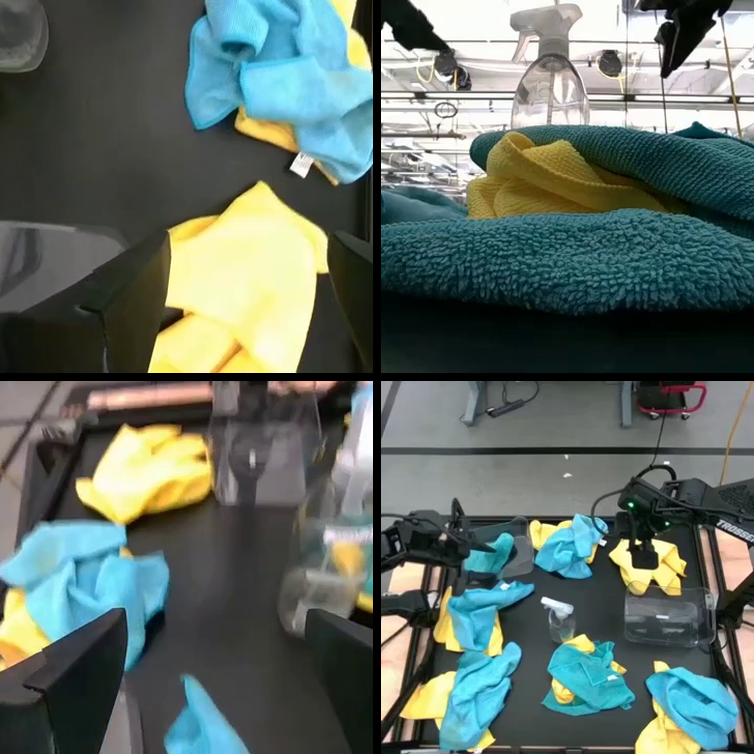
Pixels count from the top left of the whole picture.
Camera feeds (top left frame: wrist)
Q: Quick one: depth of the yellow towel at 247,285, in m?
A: 0.346 m
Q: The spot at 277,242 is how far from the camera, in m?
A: 0.346 m
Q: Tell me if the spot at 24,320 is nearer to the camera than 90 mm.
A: yes
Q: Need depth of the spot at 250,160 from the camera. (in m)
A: 0.384 m
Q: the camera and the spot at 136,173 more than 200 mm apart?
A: yes
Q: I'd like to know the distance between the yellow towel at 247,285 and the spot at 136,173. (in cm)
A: 16.8 cm
